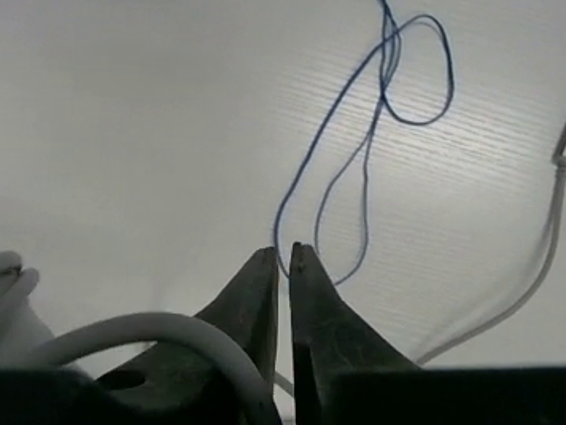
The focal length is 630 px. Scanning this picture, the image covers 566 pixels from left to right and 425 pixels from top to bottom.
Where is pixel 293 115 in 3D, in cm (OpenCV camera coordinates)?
(0.7, -6.1, 39.2)

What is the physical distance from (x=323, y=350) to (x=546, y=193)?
34.9 cm

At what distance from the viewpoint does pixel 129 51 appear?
391 mm

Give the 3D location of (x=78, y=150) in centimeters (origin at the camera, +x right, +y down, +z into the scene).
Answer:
(-12.5, -3.8, 38.9)

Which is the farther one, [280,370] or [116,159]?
[116,159]

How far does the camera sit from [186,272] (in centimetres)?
38.8

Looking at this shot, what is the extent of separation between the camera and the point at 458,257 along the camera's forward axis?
0.390 m

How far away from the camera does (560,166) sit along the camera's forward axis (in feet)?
1.288

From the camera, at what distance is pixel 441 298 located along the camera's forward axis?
389mm

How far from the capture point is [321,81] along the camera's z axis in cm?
39.3

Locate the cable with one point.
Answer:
(164, 325)

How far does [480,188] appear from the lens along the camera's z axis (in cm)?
39.2

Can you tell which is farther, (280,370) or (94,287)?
(94,287)

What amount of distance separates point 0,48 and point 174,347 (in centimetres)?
36.2

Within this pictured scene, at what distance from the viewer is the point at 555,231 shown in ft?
1.282

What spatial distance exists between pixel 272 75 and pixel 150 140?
8.6cm

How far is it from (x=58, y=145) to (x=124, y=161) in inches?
1.66

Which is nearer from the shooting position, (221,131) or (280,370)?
(280,370)
